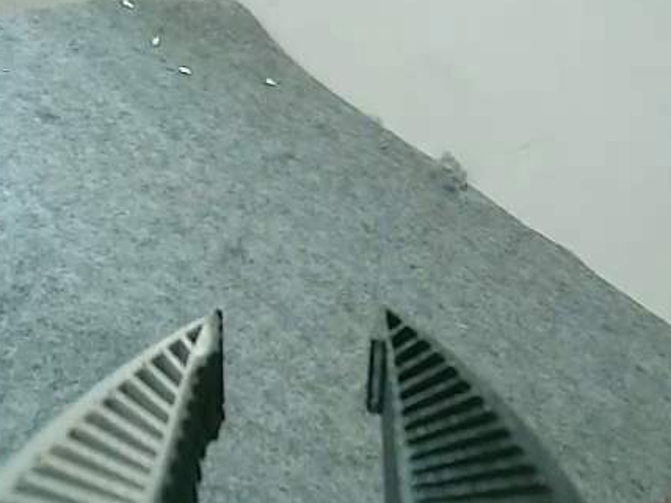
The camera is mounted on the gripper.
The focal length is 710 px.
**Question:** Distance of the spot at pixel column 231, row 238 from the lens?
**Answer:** 328 mm

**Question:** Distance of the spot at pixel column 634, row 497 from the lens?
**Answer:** 317 mm

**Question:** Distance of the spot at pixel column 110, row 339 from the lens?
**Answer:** 267 mm

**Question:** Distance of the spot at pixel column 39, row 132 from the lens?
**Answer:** 329 mm

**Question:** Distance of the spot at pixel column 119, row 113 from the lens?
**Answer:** 361 mm

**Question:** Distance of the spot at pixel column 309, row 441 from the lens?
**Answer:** 269 mm

